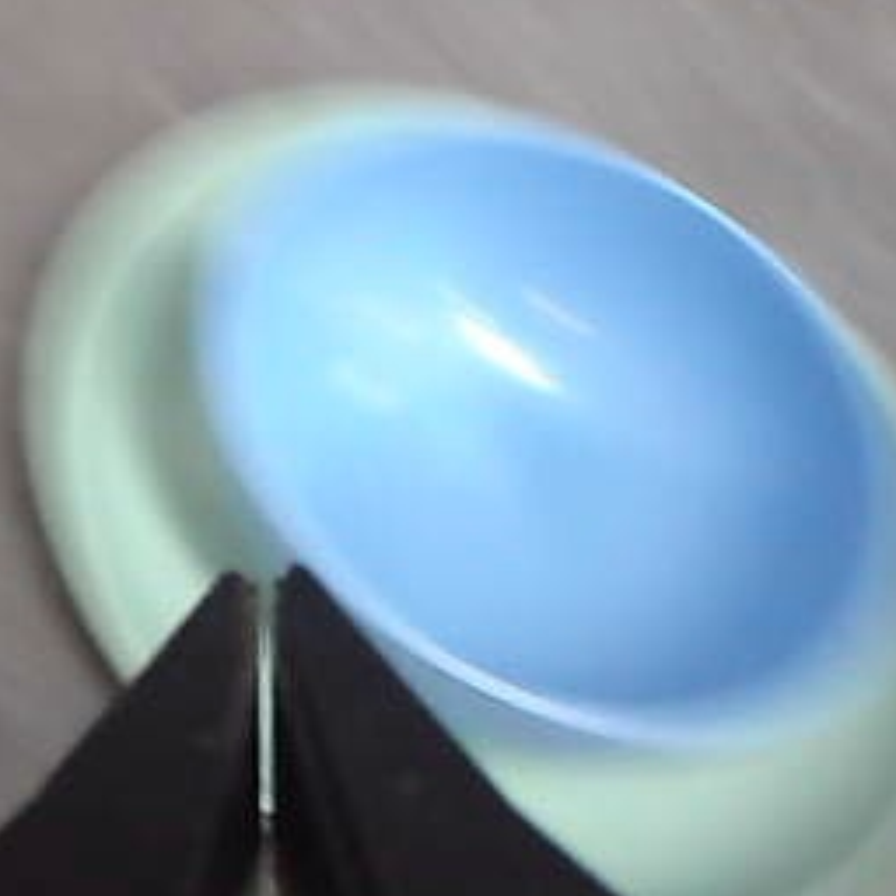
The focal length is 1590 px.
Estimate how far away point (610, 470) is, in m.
0.350
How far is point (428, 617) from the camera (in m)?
0.322
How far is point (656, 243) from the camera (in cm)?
34.6
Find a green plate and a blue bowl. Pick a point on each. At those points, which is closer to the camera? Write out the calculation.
Green plate: at (789, 855), depth ≈ 31.4 cm
Blue bowl: at (572, 442), depth ≈ 35.4 cm
Compare the depths: 31.4 < 35.4
Answer: green plate
